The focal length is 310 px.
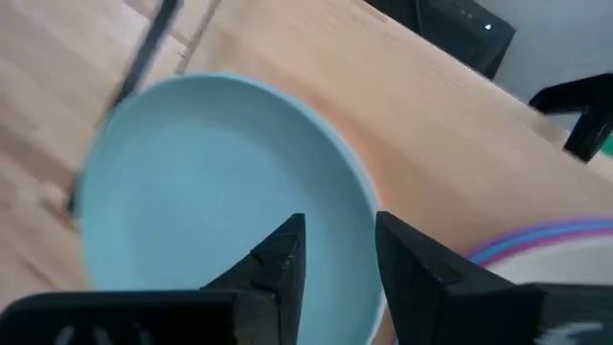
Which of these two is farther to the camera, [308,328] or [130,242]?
[130,242]

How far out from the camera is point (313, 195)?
0.167 meters

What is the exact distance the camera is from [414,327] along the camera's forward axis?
0.075 meters

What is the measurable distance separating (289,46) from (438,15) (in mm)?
563

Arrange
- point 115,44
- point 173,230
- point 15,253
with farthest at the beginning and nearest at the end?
point 15,253 → point 115,44 → point 173,230

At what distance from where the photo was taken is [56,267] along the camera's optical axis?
1.475 ft

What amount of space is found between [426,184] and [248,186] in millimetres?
102

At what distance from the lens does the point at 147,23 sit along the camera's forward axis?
1.204 ft

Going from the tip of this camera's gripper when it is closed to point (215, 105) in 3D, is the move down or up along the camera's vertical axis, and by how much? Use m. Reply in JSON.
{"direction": "up", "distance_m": 0.054}

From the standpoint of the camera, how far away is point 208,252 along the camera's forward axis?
188mm

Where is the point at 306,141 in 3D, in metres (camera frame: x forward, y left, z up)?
(0.160, 0.003, 0.016)

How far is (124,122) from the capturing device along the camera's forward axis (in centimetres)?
17.3

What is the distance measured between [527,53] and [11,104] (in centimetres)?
130.8

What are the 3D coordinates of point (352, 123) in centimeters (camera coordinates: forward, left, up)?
(18.3, -2.4, 3.0)

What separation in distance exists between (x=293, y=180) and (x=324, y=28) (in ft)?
0.299

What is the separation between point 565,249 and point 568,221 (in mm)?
48

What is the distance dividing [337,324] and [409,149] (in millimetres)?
104

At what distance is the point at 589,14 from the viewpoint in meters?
0.968

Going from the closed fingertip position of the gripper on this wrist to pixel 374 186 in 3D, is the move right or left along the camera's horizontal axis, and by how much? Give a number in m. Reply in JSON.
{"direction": "right", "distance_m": 0.026}

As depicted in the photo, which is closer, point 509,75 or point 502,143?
point 502,143

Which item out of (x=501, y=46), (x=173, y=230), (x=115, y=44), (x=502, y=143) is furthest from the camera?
(x=501, y=46)

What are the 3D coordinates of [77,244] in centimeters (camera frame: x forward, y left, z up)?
(43.5, 33.3, -10.2)

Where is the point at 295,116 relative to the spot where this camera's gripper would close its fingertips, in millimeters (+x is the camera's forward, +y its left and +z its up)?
(46, 19, 47)

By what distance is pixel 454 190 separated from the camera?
0.571 feet

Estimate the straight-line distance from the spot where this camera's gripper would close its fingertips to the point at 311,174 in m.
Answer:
0.059

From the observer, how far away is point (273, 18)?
18.6 centimetres

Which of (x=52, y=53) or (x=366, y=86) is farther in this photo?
(x=52, y=53)
